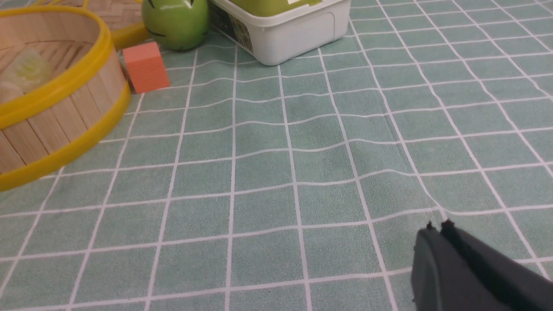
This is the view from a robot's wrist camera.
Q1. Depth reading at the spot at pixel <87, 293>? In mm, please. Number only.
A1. 245

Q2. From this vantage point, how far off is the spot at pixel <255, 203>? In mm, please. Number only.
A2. 287

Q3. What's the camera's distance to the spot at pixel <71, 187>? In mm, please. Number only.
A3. 313

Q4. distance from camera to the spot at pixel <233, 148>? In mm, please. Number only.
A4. 334

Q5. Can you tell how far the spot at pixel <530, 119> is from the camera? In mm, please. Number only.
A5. 335

